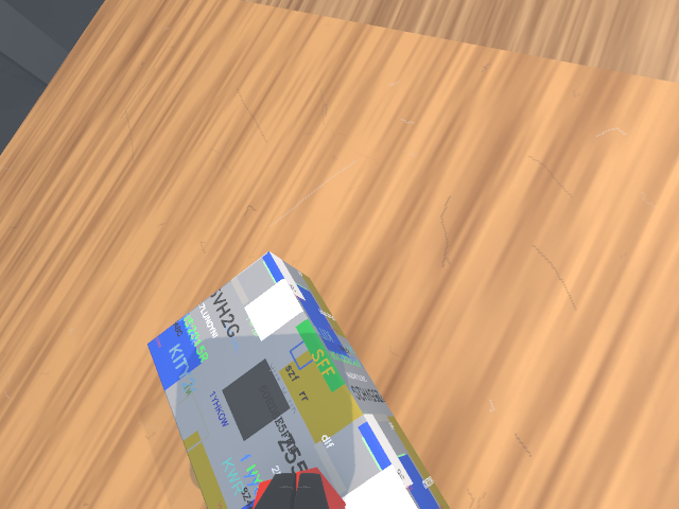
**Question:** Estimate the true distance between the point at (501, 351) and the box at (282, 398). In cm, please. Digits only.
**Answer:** 6.8

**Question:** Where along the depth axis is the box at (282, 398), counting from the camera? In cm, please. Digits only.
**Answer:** 12.6

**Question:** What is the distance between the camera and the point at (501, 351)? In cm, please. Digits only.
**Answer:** 14.1

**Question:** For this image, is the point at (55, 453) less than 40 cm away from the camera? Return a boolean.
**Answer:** true

